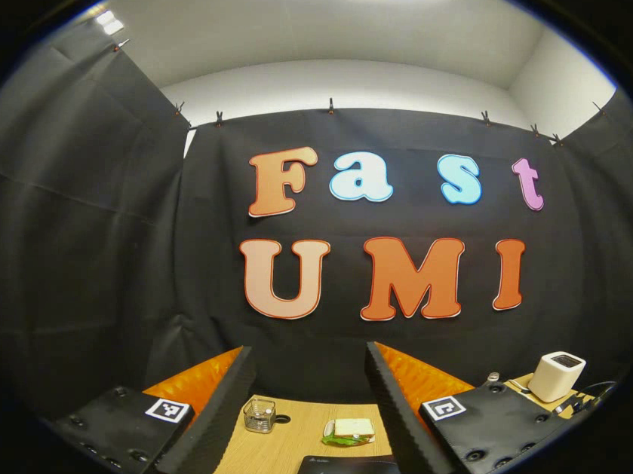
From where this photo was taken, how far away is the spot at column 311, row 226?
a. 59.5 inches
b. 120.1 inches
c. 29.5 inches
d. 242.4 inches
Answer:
c
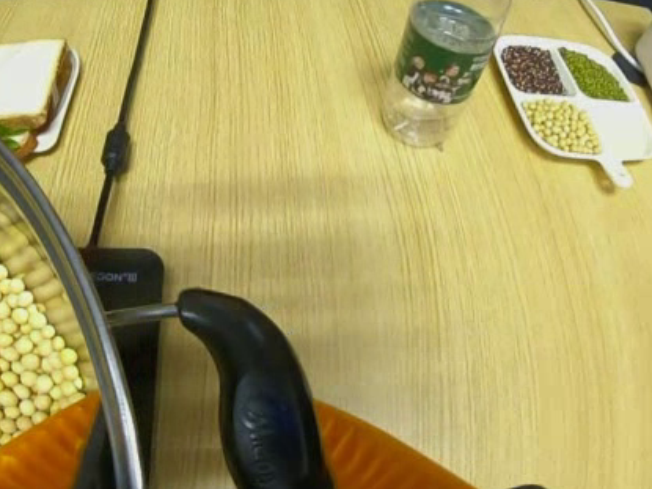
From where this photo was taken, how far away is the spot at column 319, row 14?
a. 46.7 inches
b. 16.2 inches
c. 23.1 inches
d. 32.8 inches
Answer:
b
